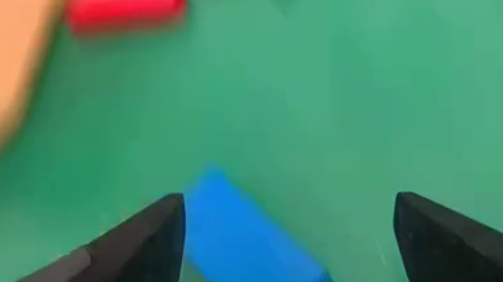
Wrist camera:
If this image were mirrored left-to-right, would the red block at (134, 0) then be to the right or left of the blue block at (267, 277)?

right

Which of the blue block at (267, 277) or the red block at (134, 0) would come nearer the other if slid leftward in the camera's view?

the blue block

